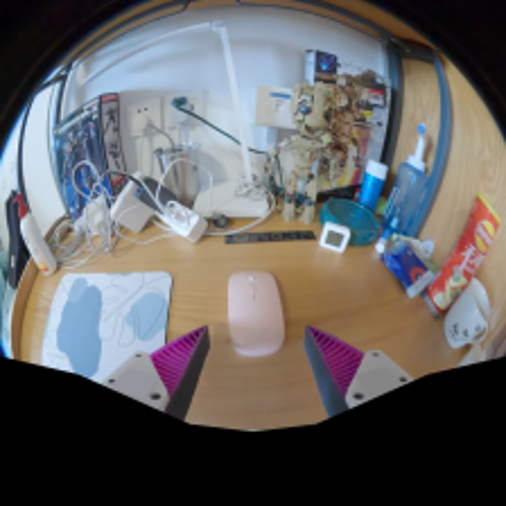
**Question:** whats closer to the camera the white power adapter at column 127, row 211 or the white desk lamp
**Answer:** The white power adapter.

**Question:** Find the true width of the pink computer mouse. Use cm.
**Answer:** About 5.7 cm.

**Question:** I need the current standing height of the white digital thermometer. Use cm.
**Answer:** About 4.4 cm.

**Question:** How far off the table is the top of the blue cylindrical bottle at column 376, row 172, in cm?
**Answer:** About 13.3 cm.

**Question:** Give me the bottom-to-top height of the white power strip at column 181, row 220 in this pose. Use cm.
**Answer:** About 4.9 cm.

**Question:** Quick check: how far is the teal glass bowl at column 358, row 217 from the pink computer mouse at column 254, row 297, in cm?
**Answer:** About 29.3 cm.

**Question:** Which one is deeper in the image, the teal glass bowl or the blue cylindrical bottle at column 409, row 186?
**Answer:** The teal glass bowl.

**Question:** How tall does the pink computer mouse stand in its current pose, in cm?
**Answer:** About 1.5 cm.

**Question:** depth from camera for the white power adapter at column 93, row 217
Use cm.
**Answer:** About 30.9 cm.

